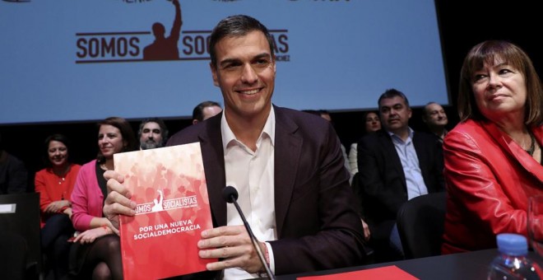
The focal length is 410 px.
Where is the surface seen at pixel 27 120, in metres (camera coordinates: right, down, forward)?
(-2.58, -0.20, 4.35)

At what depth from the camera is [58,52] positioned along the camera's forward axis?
172 inches

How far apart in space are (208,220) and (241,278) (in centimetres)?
41

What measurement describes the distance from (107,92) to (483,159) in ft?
12.8

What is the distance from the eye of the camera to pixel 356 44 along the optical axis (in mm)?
4809

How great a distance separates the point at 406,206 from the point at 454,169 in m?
0.24

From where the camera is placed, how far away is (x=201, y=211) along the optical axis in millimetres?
1070

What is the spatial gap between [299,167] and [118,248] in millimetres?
1513

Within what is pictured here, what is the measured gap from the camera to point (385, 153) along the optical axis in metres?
3.71

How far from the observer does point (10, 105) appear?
170 inches

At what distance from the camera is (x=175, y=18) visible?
4.49 m

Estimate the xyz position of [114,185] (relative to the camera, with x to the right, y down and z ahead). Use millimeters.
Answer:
(-401, 117, 1051)

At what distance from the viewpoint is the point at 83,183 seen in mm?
3250

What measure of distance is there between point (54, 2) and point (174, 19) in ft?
4.12

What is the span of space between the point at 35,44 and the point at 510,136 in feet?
14.7

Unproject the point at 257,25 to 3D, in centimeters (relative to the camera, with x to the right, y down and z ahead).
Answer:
(-5, -42, 149)

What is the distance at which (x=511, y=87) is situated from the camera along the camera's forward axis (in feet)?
5.39

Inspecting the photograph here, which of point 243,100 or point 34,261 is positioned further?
point 34,261

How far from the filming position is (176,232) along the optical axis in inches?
41.2

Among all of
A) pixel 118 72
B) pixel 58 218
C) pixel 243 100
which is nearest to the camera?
pixel 243 100

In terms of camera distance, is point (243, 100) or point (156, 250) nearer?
point (156, 250)

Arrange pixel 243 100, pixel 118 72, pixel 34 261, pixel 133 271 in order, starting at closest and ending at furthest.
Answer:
pixel 133 271 → pixel 243 100 → pixel 34 261 → pixel 118 72

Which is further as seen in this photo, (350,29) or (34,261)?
(350,29)
